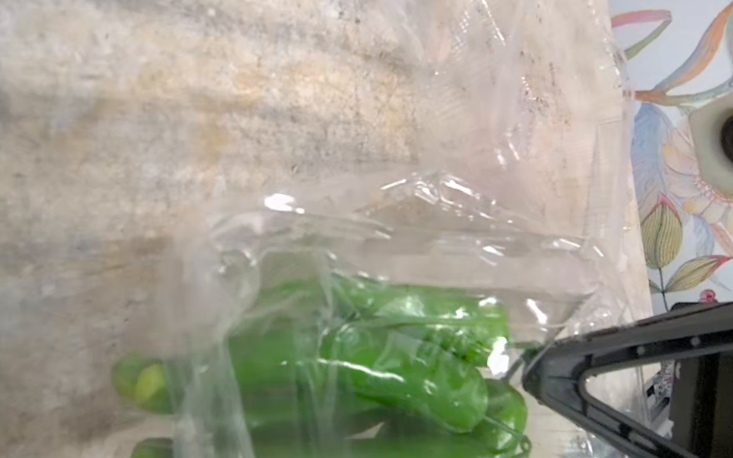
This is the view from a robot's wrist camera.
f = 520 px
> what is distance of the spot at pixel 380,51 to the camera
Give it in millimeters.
about 253 millimeters
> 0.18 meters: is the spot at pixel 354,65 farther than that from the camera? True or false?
true
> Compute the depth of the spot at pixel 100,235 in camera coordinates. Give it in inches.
about 5.4 inches
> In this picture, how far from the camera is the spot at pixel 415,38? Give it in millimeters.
about 278 millimeters
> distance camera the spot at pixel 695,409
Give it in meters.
about 0.177 meters
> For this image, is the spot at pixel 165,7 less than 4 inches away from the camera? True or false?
false
